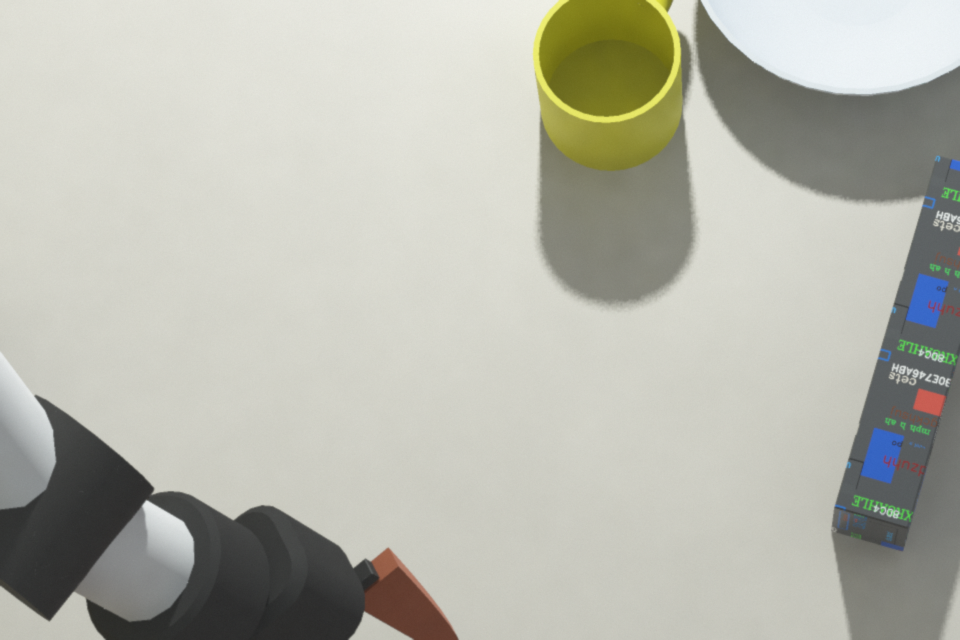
**the depth at the box at x=908, y=377? Roughly is fine.**
1.8 meters

**Find the distance between the spot at x=843, y=152 and the camera. Roughly is fine.**
1.9 meters

**Find the depth of the spot at x=237, y=563. Roughly is fine.**
1.5 meters

**What is the depth value of the spot at x=947, y=239? Roughly is fine.**
1.8 meters

**Find the depth of the spot at x=296, y=507. Roughly is fine.**
1.8 meters

**What's the depth to the spot at x=645, y=202? Roughly is fine.**
1.9 meters

